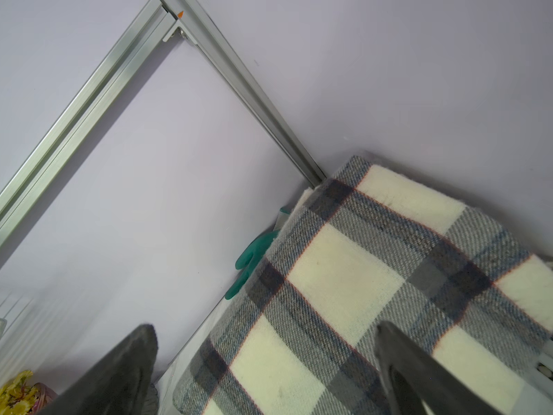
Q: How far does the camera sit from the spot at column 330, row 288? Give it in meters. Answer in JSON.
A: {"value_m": 0.251}
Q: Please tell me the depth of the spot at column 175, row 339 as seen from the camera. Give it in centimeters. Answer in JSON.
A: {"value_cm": 52.3}
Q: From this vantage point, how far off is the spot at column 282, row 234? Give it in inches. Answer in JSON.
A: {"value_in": 11.7}
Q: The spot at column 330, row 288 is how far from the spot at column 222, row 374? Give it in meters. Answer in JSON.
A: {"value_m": 0.159}
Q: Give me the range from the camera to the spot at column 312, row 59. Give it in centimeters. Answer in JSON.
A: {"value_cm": 21.6}
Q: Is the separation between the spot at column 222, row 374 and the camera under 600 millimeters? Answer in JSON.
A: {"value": true}
